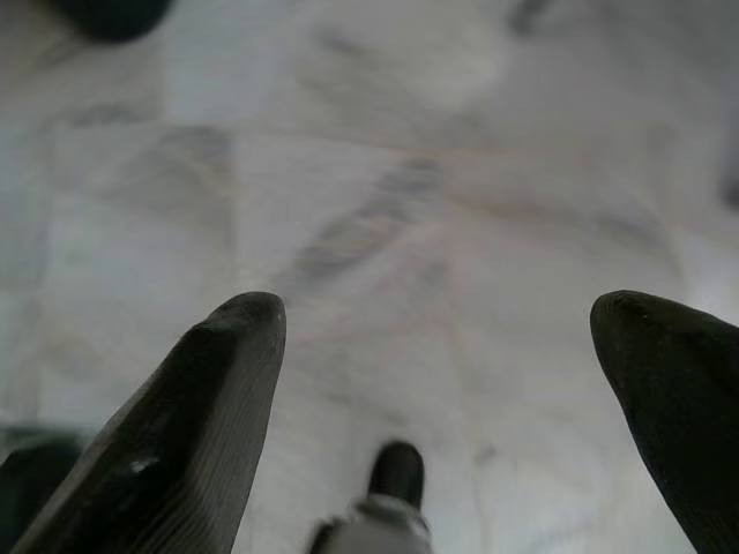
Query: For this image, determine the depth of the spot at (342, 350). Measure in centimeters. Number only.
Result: 66.8
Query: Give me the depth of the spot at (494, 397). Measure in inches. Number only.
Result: 24.2
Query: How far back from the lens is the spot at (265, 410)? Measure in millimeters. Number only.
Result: 92
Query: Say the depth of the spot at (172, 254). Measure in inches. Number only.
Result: 30.7
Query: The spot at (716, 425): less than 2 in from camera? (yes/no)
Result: no
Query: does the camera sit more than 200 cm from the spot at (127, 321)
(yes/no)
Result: no
